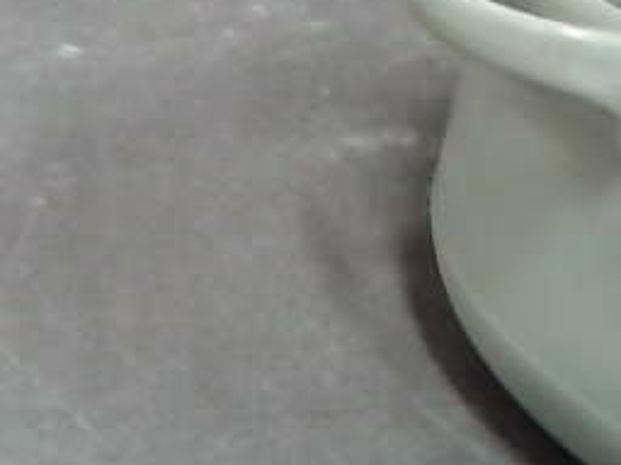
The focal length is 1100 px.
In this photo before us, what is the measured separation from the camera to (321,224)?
38.1cm

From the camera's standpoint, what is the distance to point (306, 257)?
0.363m

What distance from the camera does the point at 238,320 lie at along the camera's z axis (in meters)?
0.329

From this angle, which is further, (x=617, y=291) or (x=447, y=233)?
(x=447, y=233)

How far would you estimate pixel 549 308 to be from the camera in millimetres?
262

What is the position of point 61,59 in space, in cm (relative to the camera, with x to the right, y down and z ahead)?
(-10.6, -7.5, 46.8)

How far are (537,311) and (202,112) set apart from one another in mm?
210

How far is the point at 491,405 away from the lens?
31.1cm

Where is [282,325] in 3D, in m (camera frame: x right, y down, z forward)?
(-0.008, 0.028, 0.329)

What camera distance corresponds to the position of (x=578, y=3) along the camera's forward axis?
23.7 cm

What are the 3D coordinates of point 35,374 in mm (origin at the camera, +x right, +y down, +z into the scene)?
(-76, 39, 297)

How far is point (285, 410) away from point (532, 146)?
9.7 cm

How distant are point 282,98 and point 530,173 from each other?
0.694 feet

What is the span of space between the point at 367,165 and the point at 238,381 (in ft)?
0.445

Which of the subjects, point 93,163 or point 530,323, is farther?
point 93,163

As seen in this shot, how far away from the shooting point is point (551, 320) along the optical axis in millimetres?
262

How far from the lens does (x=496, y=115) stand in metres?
0.274

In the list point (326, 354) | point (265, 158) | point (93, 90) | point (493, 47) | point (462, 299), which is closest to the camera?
point (493, 47)

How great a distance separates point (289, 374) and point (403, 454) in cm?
4.1

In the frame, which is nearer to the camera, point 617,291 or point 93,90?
point 617,291

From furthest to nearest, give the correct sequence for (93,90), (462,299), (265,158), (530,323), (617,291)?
(93,90) > (265,158) > (462,299) > (530,323) > (617,291)

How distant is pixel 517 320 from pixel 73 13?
0.312m

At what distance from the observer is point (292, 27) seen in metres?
0.520
